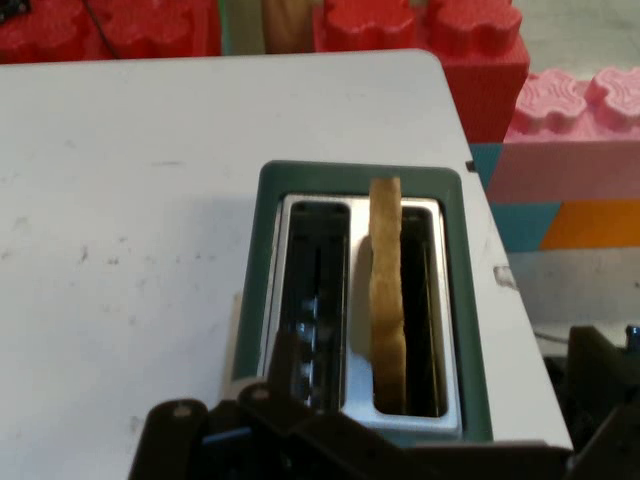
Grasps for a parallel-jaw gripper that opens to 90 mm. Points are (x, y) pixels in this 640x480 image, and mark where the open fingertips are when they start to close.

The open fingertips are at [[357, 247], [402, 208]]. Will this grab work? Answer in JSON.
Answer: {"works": false, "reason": "finger_hits_object"}

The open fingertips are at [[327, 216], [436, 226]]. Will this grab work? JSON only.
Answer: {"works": true}

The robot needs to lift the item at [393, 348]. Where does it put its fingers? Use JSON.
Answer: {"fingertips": [[344, 268], [416, 269]]}

